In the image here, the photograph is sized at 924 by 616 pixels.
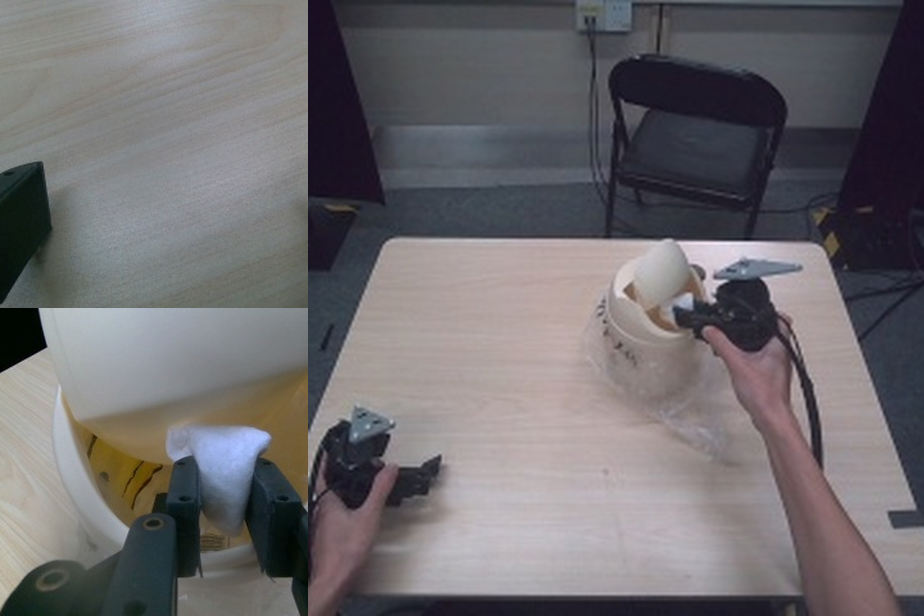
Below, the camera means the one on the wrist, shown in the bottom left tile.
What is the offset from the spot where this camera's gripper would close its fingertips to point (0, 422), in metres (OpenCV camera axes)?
(-0.236, -0.063, 0.313)

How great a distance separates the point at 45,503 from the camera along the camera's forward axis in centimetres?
30.8

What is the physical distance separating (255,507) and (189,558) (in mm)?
26

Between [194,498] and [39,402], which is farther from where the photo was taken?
[39,402]

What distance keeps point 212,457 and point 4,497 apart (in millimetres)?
297

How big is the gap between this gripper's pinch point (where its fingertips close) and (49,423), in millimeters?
335

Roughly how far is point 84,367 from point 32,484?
10.47 inches

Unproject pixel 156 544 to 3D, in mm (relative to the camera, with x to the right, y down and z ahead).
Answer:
(1, 19, 63)

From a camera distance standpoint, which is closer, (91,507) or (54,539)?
(91,507)

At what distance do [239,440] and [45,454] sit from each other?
1.004 feet

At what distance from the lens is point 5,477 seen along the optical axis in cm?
34.7

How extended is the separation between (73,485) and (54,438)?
0.019 m

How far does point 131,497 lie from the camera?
205 millimetres

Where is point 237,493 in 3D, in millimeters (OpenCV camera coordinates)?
(28, 11, 90)

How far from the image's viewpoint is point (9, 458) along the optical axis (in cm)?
36.8

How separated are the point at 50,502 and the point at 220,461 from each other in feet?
0.831

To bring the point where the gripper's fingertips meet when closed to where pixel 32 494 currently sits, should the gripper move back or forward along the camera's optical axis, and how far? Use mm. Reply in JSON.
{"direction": "forward", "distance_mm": 211}

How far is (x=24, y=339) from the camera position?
665mm

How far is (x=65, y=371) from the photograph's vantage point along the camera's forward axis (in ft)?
0.311

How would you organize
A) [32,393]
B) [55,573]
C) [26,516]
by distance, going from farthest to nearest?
1. [32,393]
2. [26,516]
3. [55,573]

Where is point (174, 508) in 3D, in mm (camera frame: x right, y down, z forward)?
(6, 13, 75)

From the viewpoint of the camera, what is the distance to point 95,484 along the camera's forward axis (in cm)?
10.8

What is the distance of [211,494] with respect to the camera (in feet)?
0.306

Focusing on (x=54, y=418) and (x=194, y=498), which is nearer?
(x=194, y=498)

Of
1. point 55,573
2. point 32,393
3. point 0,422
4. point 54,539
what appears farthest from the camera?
point 32,393

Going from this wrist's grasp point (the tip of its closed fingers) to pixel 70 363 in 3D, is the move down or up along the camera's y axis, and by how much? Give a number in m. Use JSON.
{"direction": "up", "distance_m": 0.040}

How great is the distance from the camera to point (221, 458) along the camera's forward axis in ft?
0.305
